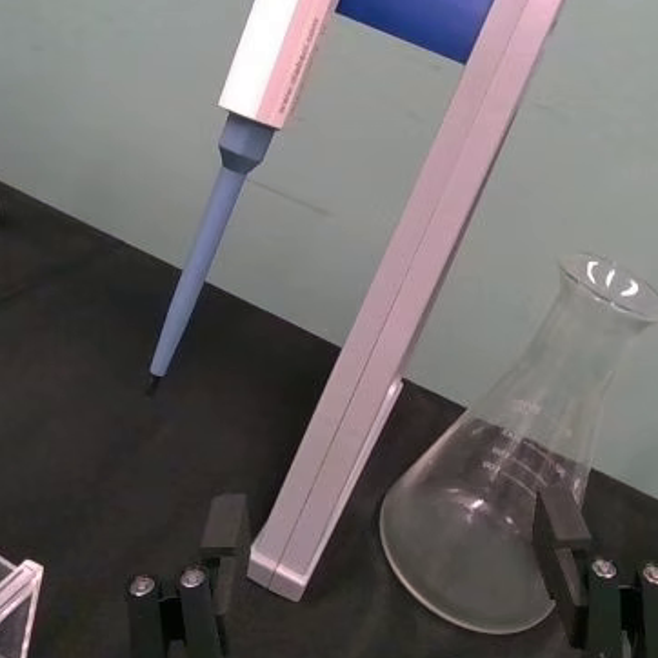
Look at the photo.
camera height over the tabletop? Approx. 23.4 cm.
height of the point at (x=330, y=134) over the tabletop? Approx. 4.8 cm.
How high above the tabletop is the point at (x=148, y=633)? Approx. 11.6 cm.
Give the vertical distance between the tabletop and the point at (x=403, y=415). Approx. 0.0 cm.
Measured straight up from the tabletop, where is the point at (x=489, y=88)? Approx. 20.0 cm.
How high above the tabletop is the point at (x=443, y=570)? Approx. 2.4 cm.
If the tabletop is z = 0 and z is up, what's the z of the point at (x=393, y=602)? Approx. 0.0 cm.
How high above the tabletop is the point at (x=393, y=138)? Approx. 6.9 cm.
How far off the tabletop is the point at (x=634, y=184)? Approx. 11.7 cm.
